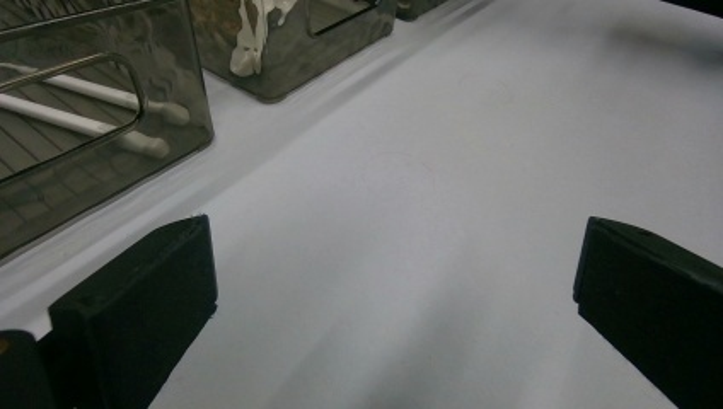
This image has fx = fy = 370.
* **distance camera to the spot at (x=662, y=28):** 15.3 inches
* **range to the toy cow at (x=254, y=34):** 7.8 inches
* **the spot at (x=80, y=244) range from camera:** 6.1 inches
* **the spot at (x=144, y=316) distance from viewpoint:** 2.5 inches
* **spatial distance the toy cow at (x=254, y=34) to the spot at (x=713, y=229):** 10.8 inches
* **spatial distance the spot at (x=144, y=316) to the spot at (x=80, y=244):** 4.7 inches
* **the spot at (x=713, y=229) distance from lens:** 8.1 inches
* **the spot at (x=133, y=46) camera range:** 5.6 inches
